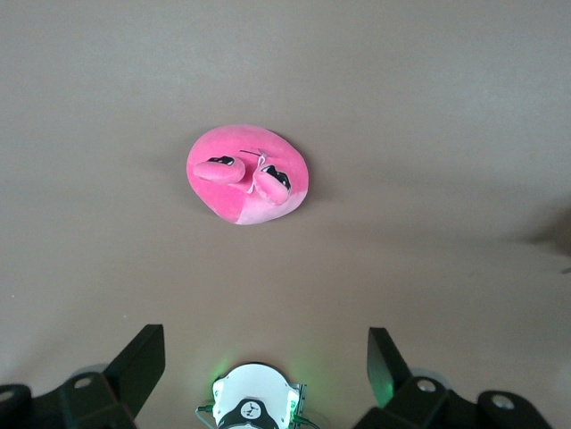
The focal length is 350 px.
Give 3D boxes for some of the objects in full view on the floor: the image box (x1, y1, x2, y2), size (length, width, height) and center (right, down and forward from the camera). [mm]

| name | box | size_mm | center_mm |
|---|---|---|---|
| pink plush toy | [186, 125, 309, 224] | [168, 137, 184] | [-56, -59, 505] |

